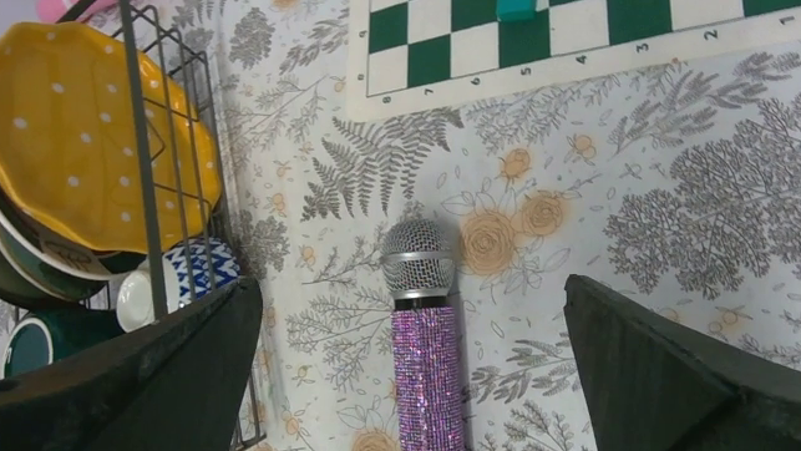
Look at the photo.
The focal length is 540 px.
Prompt: To set a sponge in the same half of the image as the part of the yellow dotted plate at 51,127, should the robot put it in the left or right half?
Response: Left.

Prompt: If you stood in front of the camera looking at it, would the yellow dotted plate at 51,127 be on your right?
Response: Yes.

Prompt: If the camera had to face the teal mug at 55,333 squarely, which way would it rotate, left or right?
Response: Left.

Prompt: From the camera's view, which side of the gripper, right or left, is opposite the side the teal mug at 55,333 is on?
Response: Right.

